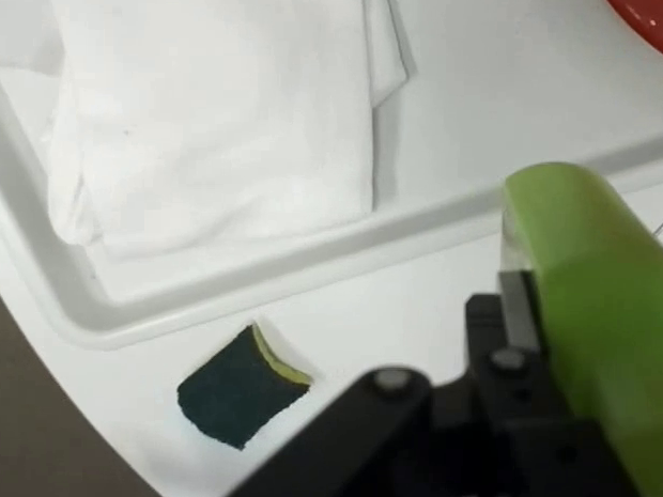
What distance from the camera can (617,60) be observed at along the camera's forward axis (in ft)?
1.22

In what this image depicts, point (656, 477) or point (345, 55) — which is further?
point (345, 55)

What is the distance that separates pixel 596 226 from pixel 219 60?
270 mm

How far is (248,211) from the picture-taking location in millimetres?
418

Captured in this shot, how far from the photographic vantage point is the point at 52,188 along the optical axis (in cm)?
42.5

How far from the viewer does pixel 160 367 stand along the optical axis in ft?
1.61

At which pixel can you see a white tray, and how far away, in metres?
[468,213], 0.410 metres

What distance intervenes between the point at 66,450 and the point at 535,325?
1.47m

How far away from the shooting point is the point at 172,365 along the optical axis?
0.49 meters

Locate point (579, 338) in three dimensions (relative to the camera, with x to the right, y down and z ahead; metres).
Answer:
(0.041, 0.015, 0.126)

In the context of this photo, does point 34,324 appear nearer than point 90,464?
Yes

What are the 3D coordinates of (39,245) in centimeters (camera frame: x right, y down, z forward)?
(-15.8, -0.2, 46.0)

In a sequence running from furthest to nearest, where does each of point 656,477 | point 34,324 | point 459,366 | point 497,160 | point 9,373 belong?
point 9,373
point 34,324
point 459,366
point 497,160
point 656,477

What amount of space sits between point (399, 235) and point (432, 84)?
8.1cm

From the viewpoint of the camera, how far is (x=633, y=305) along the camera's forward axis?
4.99 inches

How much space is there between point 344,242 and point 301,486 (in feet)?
1.09

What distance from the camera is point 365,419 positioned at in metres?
0.11

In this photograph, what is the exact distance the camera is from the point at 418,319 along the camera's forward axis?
0.45m
